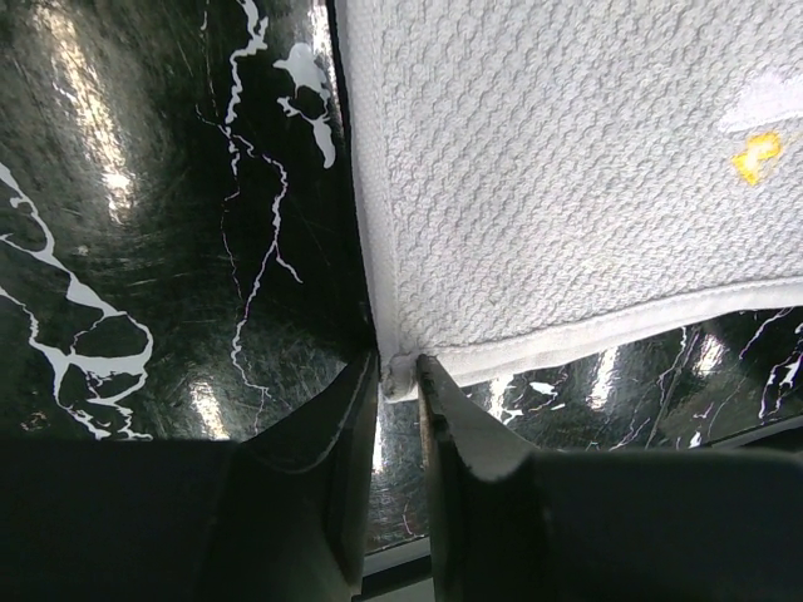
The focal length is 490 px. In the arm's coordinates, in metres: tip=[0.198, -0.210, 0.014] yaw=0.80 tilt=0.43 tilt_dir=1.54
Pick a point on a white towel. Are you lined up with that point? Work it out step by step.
White towel: pixel (558, 207)
Spot straight below the gripper: (395, 364)
Offset right in the picture ≈ 0.047 m
Offset up in the picture ≈ 0.046 m
Picture right, in the arm's axes = (cos(yaw), sin(yaw)) = (cos(0.80), sin(0.80)) = (0.697, 0.717)
Picture up, in the arm's axes = (-sin(yaw), cos(yaw)) = (-0.717, 0.697)
Move = offset right × picture right + offset up × picture up = 0.047 × (0.697, 0.717) + 0.046 × (-0.717, 0.697) = (0.000, 0.066) m
Target = tip + move = (0.198, -0.210) + (0.000, 0.066) = (0.198, -0.144) m
Length of the move = √(0.000² + 0.066²) = 0.066 m
Lined up (within 0.02 m)? 0.066 ≥ 0.02, so no
